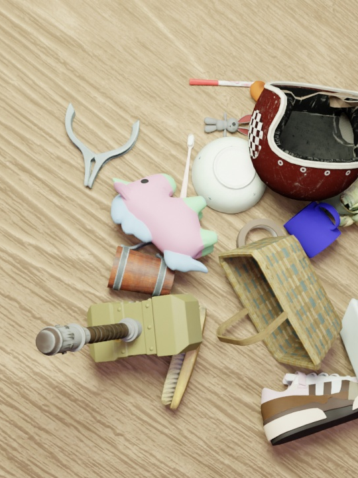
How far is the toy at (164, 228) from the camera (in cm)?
111.7
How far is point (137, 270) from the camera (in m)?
1.095
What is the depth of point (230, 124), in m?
1.203
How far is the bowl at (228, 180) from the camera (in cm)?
118.6
